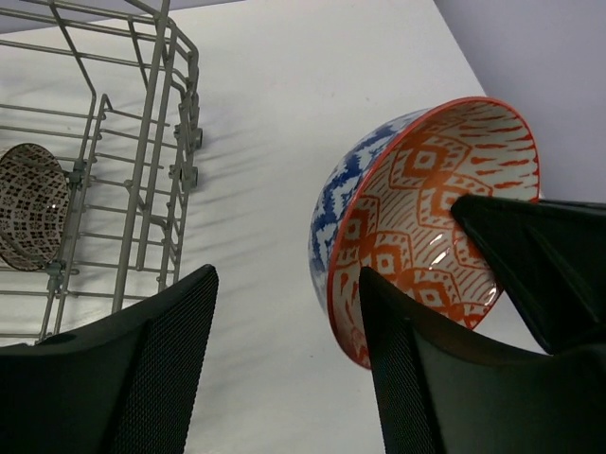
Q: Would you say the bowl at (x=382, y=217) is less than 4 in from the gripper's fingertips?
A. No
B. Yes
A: B.
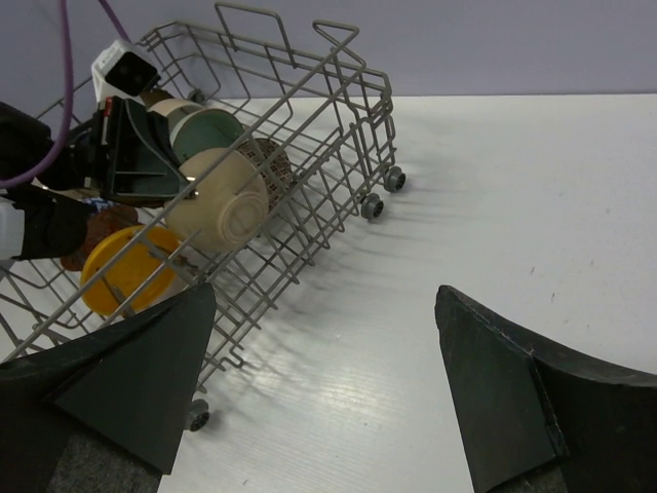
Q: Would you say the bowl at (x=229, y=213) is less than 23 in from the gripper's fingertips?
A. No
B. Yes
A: B.
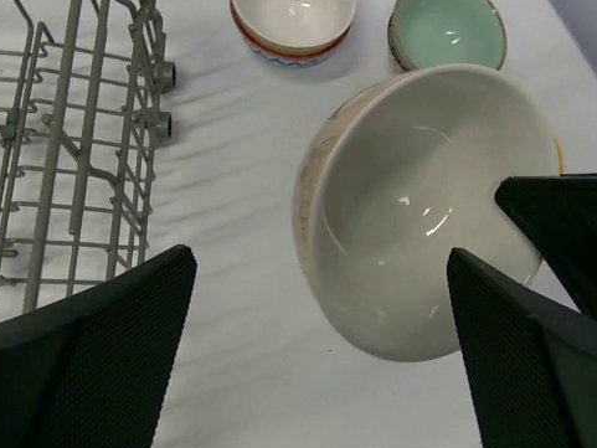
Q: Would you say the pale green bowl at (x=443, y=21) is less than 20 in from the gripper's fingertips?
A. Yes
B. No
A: A.
